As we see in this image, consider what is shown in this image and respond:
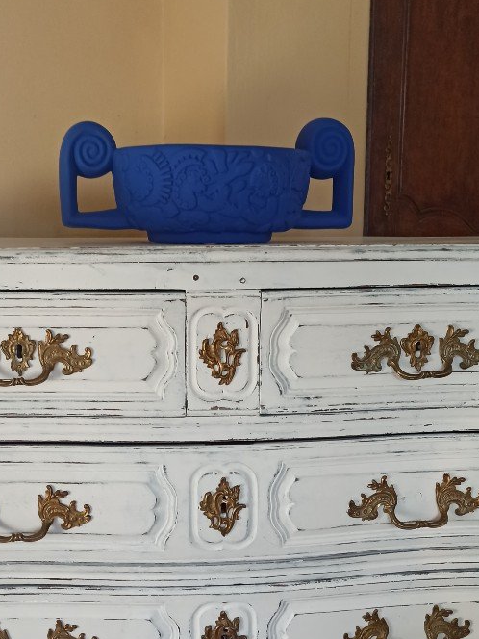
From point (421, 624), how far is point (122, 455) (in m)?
0.57

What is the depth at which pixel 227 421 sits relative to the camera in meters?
1.24

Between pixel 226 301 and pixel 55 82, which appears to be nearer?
pixel 226 301

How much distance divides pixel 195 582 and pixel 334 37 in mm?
1188

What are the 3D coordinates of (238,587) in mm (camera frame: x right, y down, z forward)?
(-2, 416, 1274)

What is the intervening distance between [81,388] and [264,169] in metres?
0.44

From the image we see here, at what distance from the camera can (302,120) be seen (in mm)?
1827

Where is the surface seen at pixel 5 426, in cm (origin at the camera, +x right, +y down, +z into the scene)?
(-35, 16, 121)

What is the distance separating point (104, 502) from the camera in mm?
1237

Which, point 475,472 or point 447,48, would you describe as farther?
point 447,48

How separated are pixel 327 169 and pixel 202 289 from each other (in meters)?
0.41

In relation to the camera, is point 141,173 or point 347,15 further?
point 347,15

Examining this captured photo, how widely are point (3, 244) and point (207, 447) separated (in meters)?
0.46

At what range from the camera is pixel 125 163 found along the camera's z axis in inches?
52.6

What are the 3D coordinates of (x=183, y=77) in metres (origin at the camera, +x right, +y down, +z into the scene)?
(-0.13, -0.54, 1.88)

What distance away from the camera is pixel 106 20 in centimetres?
189

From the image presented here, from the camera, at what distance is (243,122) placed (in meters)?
1.77

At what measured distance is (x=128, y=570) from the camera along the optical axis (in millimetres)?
1252

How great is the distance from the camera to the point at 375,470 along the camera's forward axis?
4.29ft

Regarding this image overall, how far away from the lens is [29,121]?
1.84 meters

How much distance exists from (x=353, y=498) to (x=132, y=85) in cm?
111
